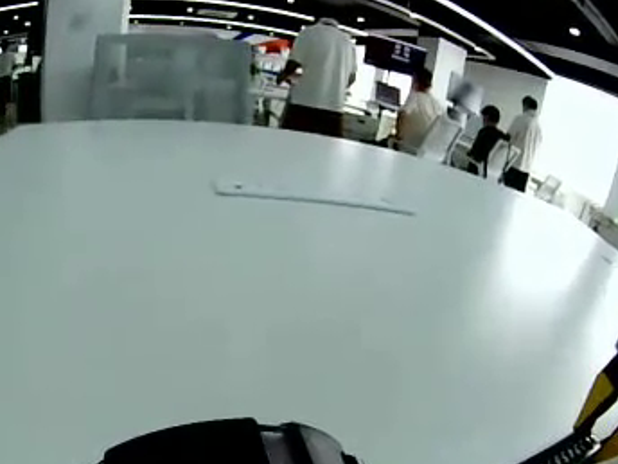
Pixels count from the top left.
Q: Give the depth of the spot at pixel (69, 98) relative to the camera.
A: 2298mm
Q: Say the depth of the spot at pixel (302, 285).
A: 283mm
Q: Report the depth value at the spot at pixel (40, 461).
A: 108mm
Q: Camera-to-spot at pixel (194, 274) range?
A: 265mm
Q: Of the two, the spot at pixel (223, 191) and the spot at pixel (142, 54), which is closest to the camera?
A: the spot at pixel (223, 191)
